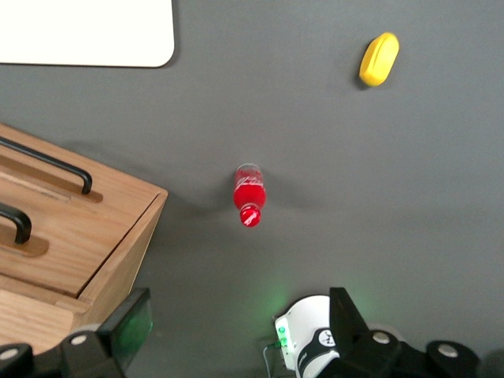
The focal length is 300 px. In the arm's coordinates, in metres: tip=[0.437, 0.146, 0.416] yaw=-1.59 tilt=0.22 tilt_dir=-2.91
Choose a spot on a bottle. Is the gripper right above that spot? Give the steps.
Bottle: at (249, 196)
Spot straight below the gripper: (238, 142)
Error right in the picture ≈ 0.014 m
Error up in the picture ≈ -0.058 m
Picture right, in the arm's axes = (cos(yaw), sin(yaw)) = (cos(-1.59), sin(-1.59)) = (-0.019, -1.000)
Picture up, in the arm's axes = (-sin(yaw), cos(yaw)) = (1.000, -0.019)
Move = error right · picture right + error up · picture up = 0.014 · (-0.019, -1.000) + (-0.058) · (1.000, -0.019) = (-0.058, -0.013) m
New position = tip + move = (0.437, 0.146) + (-0.058, -0.013) = (0.379, 0.133) m
Length of the move = √((-0.058)² + (-0.013)²) = 0.059 m
Lined up (within 0.02 m)? 0.059 ≥ 0.02, so no
